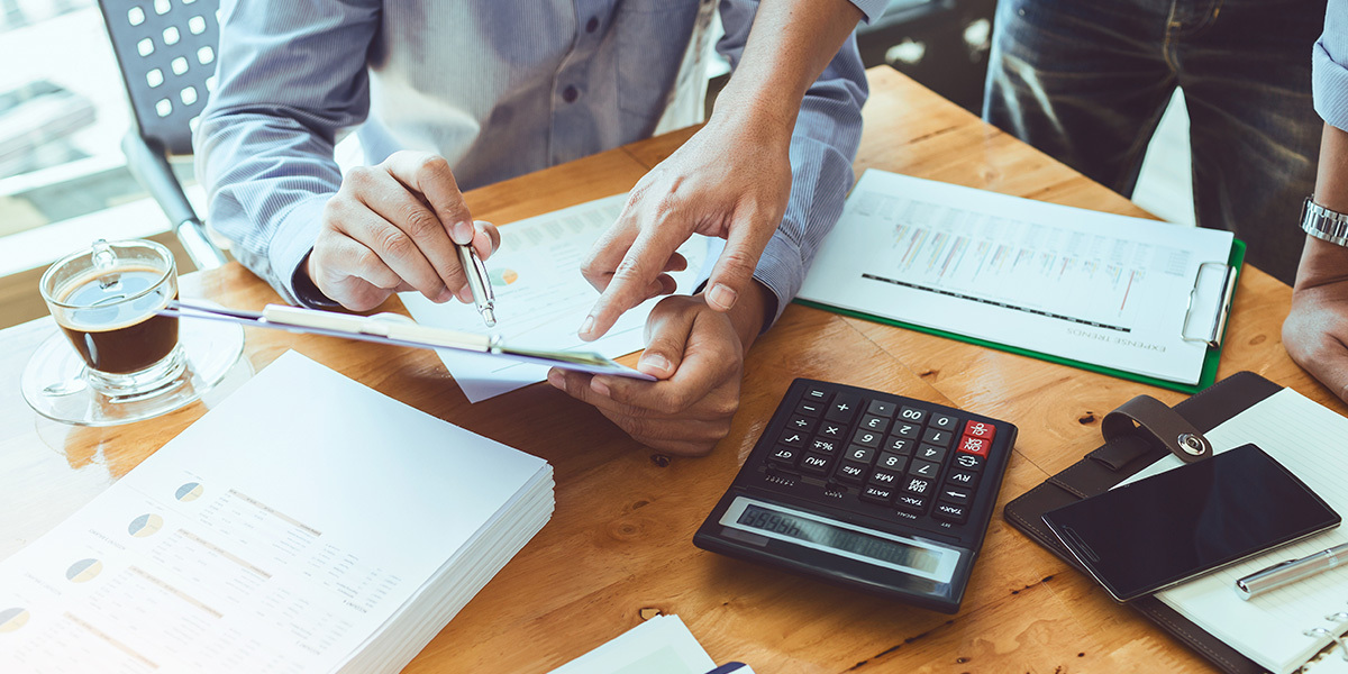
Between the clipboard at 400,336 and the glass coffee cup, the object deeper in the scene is the glass coffee cup.
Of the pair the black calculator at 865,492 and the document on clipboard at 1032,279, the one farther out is the document on clipboard.
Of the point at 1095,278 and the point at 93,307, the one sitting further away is the point at 1095,278.
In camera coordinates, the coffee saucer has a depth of 73.2 cm.
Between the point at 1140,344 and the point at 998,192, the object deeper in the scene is the point at 998,192.
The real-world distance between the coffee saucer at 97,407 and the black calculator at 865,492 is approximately 46.5 cm.
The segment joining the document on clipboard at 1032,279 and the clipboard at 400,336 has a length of 44.4 cm.
